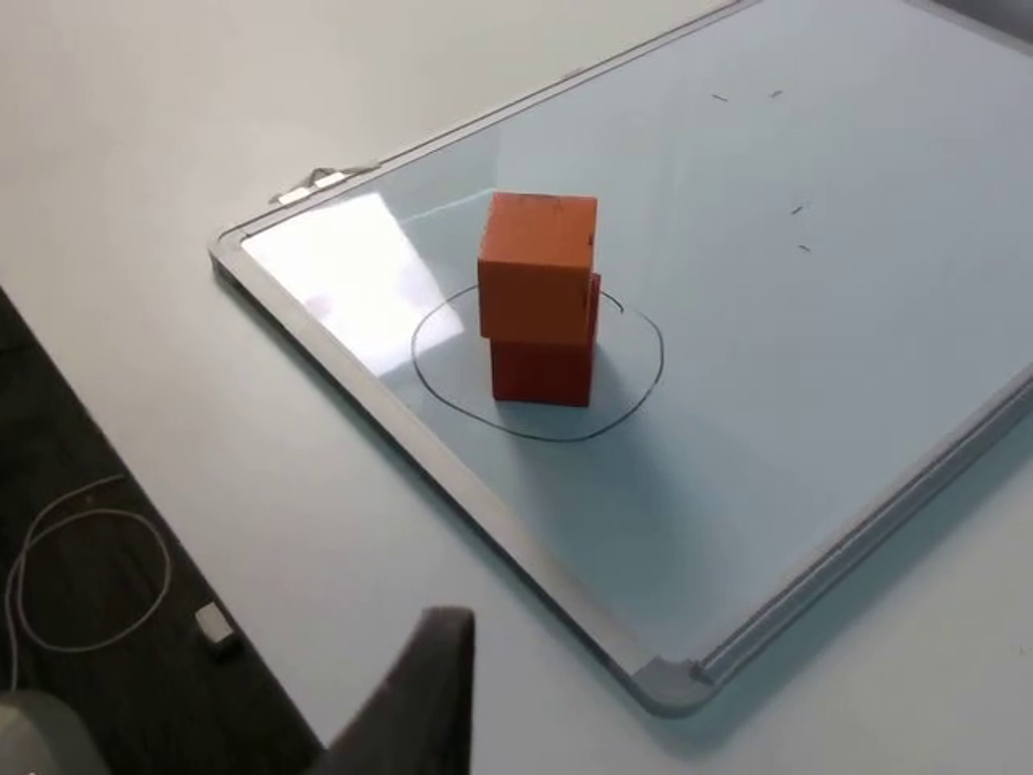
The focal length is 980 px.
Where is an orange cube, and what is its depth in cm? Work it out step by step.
Location: (539, 238)
Endpoints: (531, 343), (539, 196)
Span in pixels = √((539 - 531)² + (343 - 196)²) = 147 px
Actual span ≈ 6.8 cm
Depth = focal length · actual span / span in pixels = 980 · 6.8 / 147 = 45.3 cm
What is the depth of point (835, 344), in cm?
54.2
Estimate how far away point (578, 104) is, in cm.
70.5
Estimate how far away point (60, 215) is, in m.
0.63
